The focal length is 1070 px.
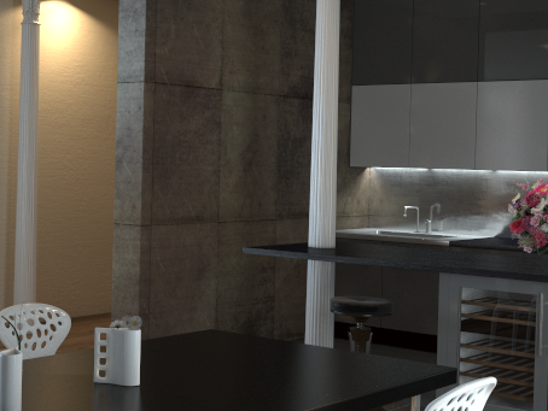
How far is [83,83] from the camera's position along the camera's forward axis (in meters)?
9.72

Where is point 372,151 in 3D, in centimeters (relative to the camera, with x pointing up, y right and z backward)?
(48, 85, -946)

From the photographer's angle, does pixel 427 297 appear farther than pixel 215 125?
Yes

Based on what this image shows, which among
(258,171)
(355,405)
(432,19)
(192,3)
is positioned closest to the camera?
(355,405)

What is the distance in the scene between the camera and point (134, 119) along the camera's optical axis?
7459 millimetres

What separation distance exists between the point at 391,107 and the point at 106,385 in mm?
6158

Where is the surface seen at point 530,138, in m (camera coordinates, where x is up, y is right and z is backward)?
(0.53, 2.00, -8.63)

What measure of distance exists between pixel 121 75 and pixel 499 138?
316cm

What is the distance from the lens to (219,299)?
8.18 meters

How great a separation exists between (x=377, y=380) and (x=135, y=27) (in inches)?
168

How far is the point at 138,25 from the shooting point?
7.42 metres

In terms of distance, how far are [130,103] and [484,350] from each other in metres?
3.00

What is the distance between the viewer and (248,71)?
835 cm

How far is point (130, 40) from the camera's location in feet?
24.5

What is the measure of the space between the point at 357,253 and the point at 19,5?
4.11 m

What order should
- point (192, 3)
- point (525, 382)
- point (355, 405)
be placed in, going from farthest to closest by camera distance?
point (192, 3), point (525, 382), point (355, 405)

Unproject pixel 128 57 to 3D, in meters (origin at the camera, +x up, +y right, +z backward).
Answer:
(1.05, -1.03, -7.48)

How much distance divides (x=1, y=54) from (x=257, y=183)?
2.48 meters

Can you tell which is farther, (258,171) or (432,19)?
(432,19)

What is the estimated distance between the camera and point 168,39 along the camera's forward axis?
7577 mm

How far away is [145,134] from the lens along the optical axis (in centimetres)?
743

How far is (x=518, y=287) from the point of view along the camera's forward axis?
5909 millimetres

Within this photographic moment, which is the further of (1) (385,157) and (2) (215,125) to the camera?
(1) (385,157)
